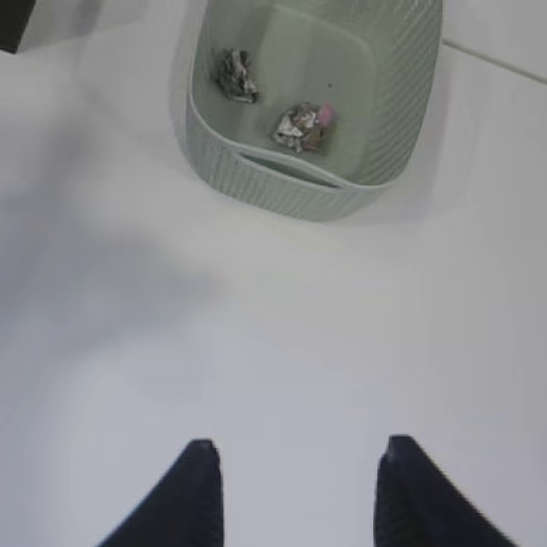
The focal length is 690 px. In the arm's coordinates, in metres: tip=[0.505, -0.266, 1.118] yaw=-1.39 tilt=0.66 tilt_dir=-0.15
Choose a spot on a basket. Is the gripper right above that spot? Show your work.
Basket: at (274, 183)
Spot straight below the gripper: (157, 453)
Error right in the image ≈ 0.064 m
Error up in the image ≈ 0.169 m
Image right, in the arm's axes = (cos(yaw), sin(yaw)) = (cos(-1.39), sin(-1.39)) = (0.180, -0.984)
Image up, in the arm's axes = (-sin(yaw), cos(yaw)) = (0.984, 0.180)
Move = error right · image right + error up · image up = 0.064 · (0.180, -0.984) + 0.169 · (0.984, 0.180) = (0.178, -0.033) m
New position = tip + move = (0.505, -0.266) + (0.178, -0.033) = (0.683, -0.299) m
Length of the move = √(0.178² + (-0.033)²) = 0.181 m
Lined up (within 0.02 m)? 0.181 ≥ 0.02, so no
